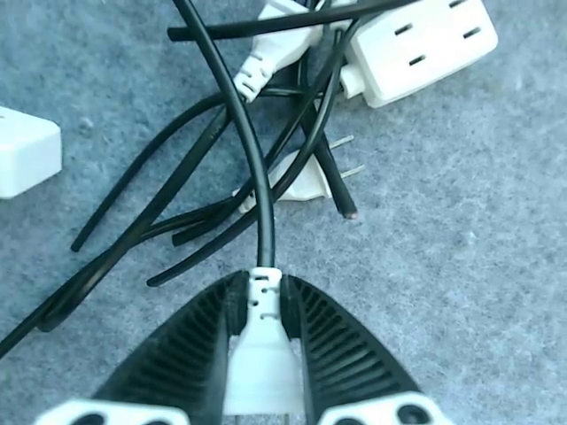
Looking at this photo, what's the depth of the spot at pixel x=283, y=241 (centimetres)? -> 16.6
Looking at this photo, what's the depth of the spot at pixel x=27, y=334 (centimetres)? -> 15.7
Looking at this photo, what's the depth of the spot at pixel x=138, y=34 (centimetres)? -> 15.5
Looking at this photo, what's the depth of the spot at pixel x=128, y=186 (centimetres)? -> 16.0
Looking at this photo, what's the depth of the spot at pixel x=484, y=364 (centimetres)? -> 17.7
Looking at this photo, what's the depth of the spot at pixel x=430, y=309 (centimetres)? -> 17.3
